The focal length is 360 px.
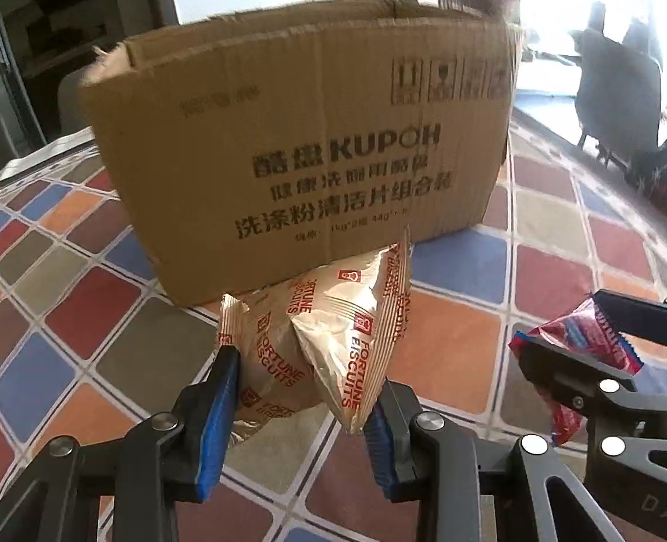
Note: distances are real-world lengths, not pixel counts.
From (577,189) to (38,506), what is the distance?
424mm

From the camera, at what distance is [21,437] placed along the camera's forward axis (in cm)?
14.3

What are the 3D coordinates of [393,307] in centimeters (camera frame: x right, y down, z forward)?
(1.9, 1.1, 11.1)

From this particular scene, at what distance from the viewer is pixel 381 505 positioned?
0.137m

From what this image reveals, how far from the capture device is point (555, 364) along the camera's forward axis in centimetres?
11.6

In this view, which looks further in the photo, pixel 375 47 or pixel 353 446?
pixel 353 446

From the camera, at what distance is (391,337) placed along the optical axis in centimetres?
10.4

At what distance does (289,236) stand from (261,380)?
112 mm

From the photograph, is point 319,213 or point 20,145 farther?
point 20,145

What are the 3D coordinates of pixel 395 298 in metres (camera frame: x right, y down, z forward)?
(0.020, 0.009, 0.113)

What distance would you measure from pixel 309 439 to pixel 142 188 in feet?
0.471

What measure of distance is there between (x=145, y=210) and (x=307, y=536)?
17.1 cm

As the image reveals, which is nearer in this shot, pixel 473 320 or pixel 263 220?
pixel 263 220

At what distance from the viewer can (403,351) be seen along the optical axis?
0.633ft

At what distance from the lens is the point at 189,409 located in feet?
0.260

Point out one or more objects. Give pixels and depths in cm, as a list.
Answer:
- checked tablecloth [27,323]: 20.6 cm
- cardboard box [300,125]: 15.3 cm

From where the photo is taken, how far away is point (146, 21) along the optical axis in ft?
3.341

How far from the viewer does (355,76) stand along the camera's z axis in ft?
0.471
